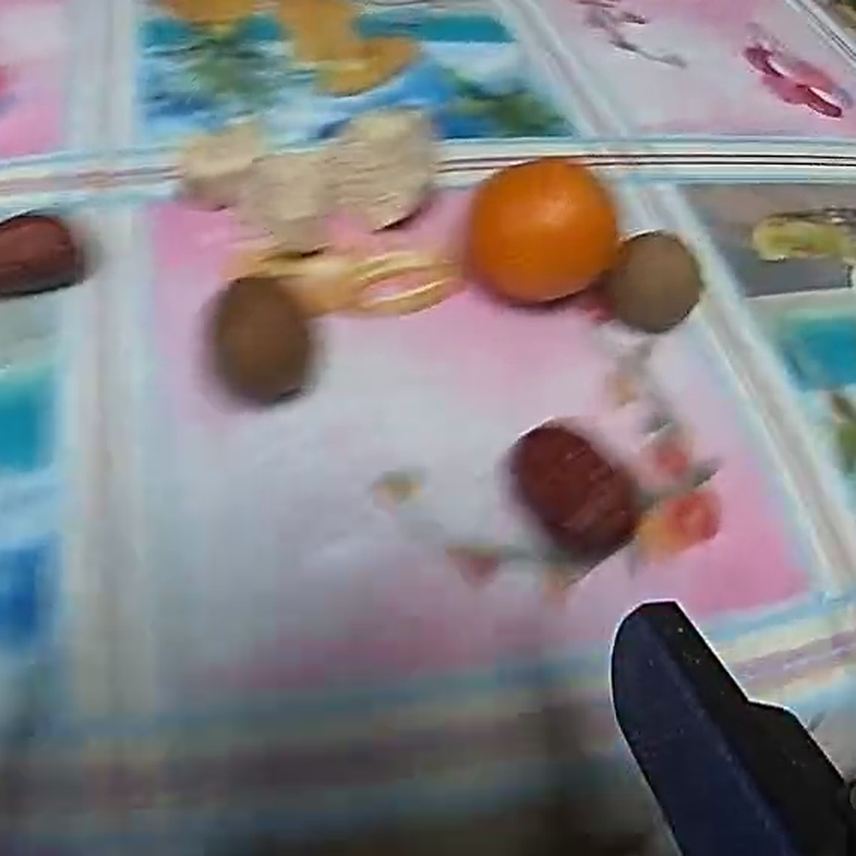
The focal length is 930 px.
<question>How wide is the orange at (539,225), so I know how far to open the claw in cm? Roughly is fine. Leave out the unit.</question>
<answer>3</answer>
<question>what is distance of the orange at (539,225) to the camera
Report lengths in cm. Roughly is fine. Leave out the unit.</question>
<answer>19</answer>
